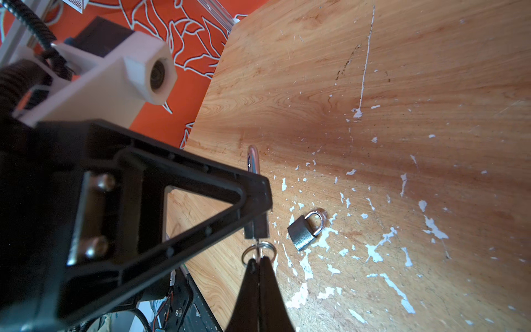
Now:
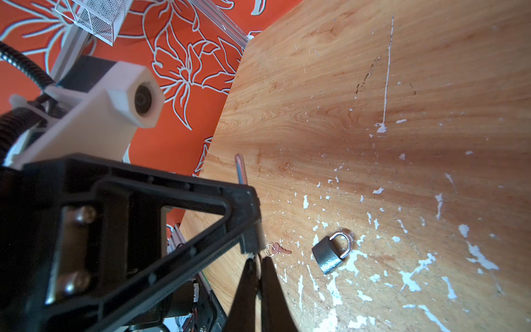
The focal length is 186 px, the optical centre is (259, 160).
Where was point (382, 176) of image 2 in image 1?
[356, 158]
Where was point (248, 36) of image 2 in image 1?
[234, 19]
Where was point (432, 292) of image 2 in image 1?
[392, 261]
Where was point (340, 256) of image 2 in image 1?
[313, 234]
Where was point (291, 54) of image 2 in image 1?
[276, 39]
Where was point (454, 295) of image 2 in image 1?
[410, 263]
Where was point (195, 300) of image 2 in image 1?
[171, 284]
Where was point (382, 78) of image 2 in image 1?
[361, 66]
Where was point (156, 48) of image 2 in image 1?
[133, 22]
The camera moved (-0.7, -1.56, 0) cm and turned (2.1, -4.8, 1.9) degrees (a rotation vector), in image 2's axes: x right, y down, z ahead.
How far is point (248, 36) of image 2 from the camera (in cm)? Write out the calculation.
Same point in image 1: (234, 19)
Lens distortion: small, but non-square pixels can throw off triangulation
Depth by eye ≈ 74.0 cm
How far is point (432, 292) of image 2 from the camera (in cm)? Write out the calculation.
Same point in image 1: (392, 261)
Lens distortion: small, but non-square pixels can throw off triangulation
Depth by eye ≈ 16.1 cm
